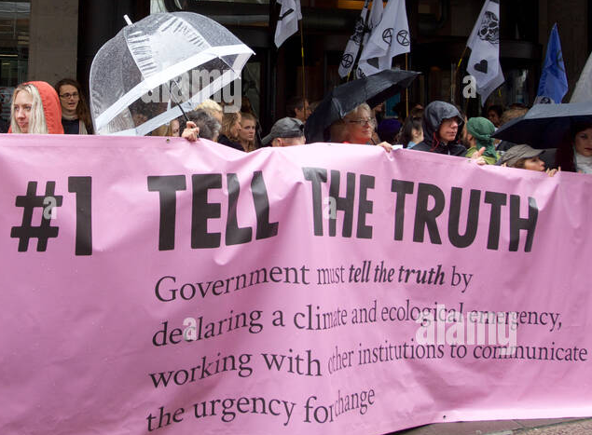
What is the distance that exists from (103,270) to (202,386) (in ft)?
2.52

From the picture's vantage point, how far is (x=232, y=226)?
3.45 m

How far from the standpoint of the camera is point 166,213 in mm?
3316

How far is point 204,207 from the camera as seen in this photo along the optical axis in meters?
3.40

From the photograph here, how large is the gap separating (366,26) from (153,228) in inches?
283

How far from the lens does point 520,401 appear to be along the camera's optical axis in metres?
4.52

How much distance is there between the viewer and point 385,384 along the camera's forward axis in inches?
155

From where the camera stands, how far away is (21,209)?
3.03 metres

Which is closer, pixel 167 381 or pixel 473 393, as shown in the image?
pixel 167 381

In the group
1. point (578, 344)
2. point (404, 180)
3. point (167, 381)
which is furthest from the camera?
point (578, 344)

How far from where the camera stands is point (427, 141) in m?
5.70

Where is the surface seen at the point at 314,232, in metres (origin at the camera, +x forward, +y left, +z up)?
(3.56, -0.08, -0.07)

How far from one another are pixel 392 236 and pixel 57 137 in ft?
6.24

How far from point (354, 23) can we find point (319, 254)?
9.71m

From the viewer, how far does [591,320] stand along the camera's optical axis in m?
4.81

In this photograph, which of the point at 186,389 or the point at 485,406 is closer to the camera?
the point at 186,389

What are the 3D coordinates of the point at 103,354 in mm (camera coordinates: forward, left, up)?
(3190, 896, -636)

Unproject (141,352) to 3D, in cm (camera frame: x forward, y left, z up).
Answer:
(326, 74, -63)

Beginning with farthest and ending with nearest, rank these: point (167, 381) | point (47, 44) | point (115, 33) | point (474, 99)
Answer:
point (474, 99) → point (47, 44) → point (115, 33) → point (167, 381)

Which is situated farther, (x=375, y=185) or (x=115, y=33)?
(x=115, y=33)

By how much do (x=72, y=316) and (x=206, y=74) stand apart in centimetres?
147

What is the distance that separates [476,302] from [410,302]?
19.7 inches

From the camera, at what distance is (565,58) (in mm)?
13744
